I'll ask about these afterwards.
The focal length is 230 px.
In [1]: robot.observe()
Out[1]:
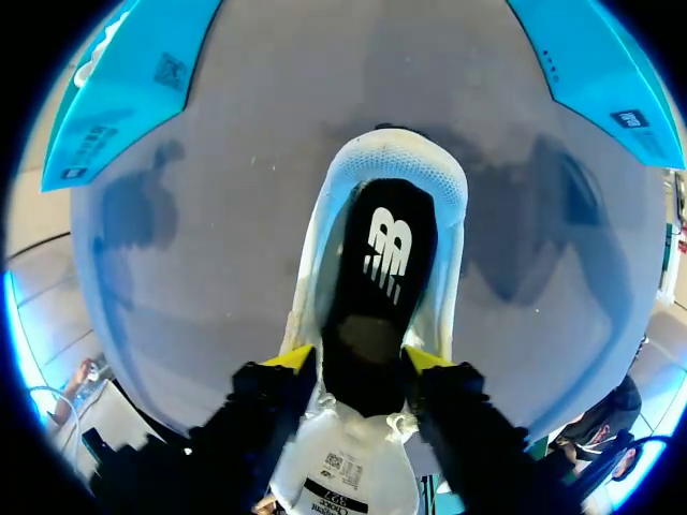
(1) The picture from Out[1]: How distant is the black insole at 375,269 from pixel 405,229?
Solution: About 3.2 cm, straight-line.
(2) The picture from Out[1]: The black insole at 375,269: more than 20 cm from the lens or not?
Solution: no
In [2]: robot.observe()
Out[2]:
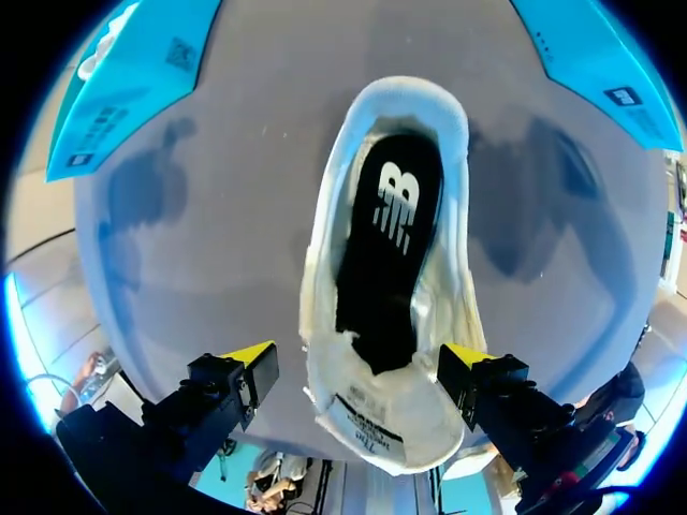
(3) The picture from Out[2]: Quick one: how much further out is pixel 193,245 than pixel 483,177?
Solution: Estimated 3.3 cm.
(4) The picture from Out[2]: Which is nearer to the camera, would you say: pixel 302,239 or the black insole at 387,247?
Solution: Going with the black insole at 387,247.
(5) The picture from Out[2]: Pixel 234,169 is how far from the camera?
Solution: The depth is 17.8 cm.
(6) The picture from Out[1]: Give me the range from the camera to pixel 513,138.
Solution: Around 14.8 cm.
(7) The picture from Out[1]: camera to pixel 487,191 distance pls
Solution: Around 16.4 cm.
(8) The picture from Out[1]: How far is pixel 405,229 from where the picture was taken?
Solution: It's roughly 13.1 cm from the lens.
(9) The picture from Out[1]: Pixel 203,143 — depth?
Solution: Estimated at 15.9 cm.
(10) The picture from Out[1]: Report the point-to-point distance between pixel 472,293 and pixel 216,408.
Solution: Roughly 39.9 cm in a straight line.
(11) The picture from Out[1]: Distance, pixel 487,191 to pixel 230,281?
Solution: They're about 25.0 cm apart.
